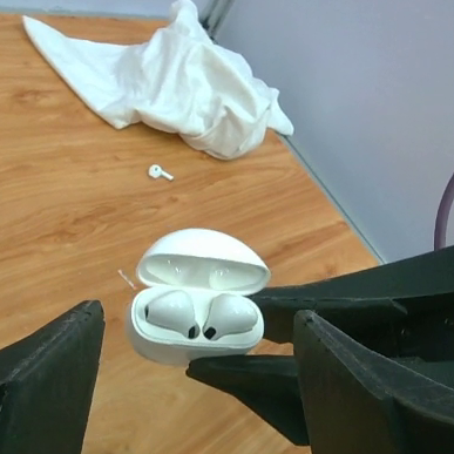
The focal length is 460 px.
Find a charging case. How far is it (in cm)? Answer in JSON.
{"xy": [204, 262], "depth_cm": 15.3}
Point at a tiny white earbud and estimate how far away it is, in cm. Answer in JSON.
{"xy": [157, 173], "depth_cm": 55.6}
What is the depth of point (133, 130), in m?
0.586
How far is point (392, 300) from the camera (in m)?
0.178
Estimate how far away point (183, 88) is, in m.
0.565
